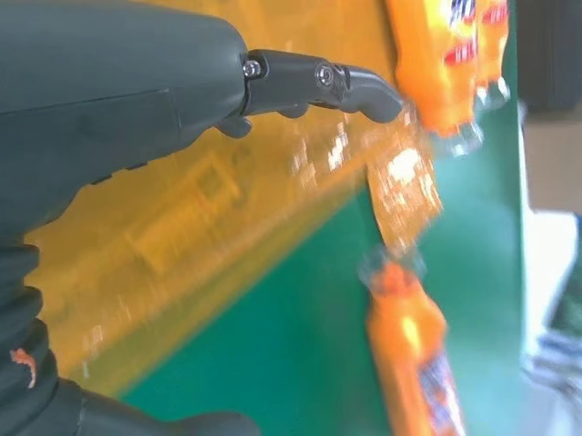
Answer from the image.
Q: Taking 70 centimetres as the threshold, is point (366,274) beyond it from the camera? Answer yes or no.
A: No
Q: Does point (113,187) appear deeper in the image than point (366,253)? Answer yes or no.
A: No
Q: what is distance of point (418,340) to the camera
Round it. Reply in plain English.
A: Depth: 39 centimetres.
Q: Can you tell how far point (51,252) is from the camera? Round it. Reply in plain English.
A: Somewhere near 20 centimetres.
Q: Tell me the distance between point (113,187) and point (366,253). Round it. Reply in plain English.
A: approx 26 centimetres
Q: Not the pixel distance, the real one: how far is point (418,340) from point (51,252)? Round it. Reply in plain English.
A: Close to 33 centimetres.
